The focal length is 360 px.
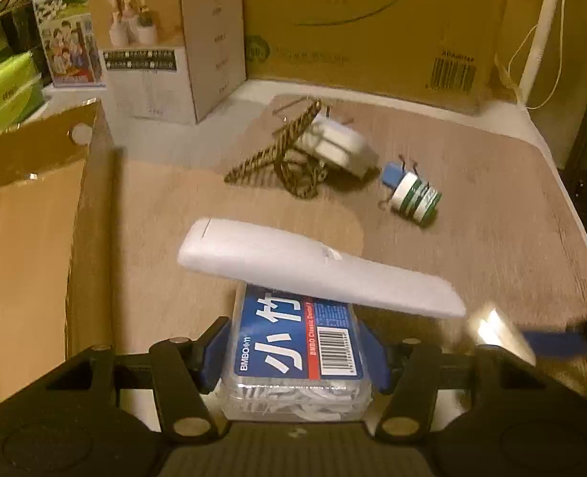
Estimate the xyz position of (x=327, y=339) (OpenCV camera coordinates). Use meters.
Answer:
(0.012, 0.036, 0.125)

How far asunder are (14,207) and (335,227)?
309 mm

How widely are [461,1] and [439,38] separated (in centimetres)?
5.6

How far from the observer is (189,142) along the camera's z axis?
1.117 ft

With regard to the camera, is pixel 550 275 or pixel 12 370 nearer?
pixel 12 370

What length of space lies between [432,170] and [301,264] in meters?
0.23

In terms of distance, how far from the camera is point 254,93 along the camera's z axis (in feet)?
1.36

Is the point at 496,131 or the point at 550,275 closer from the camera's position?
the point at 550,275

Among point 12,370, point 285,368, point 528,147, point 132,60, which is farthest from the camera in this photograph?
point 528,147

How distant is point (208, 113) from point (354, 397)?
1.164ft

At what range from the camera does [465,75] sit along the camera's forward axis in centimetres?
36.2

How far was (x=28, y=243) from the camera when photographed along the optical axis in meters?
0.24

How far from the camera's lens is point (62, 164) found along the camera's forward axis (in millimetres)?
311

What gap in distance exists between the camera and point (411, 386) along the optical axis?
0.07 m

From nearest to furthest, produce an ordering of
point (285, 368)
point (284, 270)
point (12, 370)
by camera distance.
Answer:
point (285, 368) < point (284, 270) < point (12, 370)

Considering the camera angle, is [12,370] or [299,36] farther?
[299,36]

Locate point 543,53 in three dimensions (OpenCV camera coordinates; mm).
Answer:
(607, -451, 617)

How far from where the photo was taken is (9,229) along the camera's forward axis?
25.5 centimetres

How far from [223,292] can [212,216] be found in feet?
0.23

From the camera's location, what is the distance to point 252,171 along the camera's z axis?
0.950 ft

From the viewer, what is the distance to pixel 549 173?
12.77 inches

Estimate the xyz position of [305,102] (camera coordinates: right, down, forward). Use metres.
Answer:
(0.014, -0.159, 0.396)

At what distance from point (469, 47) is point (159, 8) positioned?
0.34 meters
